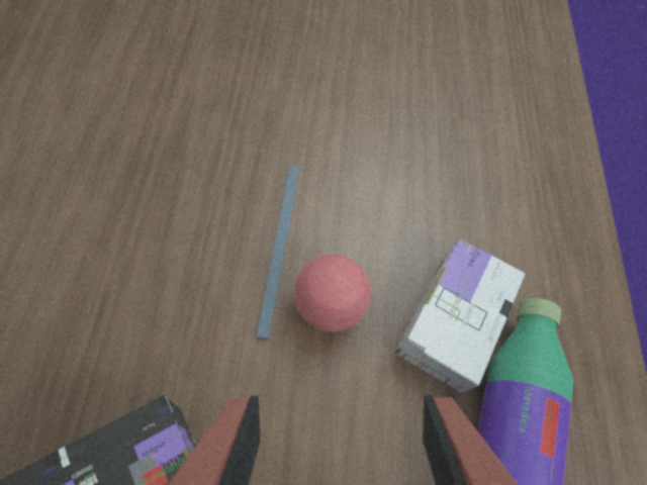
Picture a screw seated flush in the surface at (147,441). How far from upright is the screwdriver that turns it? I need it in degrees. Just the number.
0
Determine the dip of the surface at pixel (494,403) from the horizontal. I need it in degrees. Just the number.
69
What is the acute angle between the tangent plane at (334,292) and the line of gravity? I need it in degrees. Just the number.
69
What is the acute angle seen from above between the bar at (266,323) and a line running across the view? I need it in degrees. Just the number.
83
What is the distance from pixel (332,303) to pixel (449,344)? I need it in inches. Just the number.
4
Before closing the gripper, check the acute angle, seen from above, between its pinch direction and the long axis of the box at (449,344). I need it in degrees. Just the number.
60
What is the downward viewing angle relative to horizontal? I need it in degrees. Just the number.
63
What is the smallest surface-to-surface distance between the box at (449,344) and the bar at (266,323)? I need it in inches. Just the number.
4
